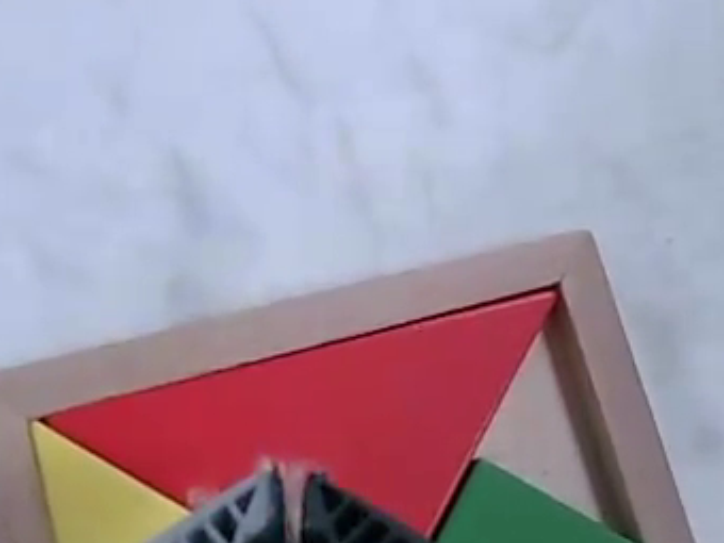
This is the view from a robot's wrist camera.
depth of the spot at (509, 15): About 20.0cm.
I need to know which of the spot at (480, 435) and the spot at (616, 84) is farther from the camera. I think the spot at (616, 84).
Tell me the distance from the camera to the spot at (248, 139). Estimated at 18.3cm.
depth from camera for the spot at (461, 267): Maybe 17.5cm.
